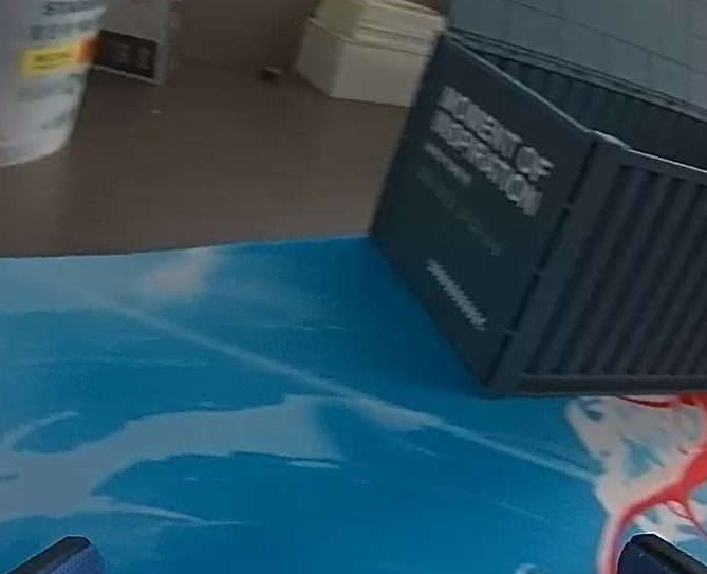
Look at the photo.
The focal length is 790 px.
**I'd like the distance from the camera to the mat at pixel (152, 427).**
Approx. 7.9 inches.

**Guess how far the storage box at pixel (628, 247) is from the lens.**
Approx. 9.7 inches.

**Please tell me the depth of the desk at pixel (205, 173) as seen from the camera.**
Approx. 14.2 inches.

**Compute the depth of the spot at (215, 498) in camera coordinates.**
Approx. 7.3 inches.

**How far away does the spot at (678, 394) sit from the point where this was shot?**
Approx. 12.0 inches.

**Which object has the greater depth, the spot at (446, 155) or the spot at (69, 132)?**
The spot at (69, 132).

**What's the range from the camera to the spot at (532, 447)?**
Approx. 9.5 inches.

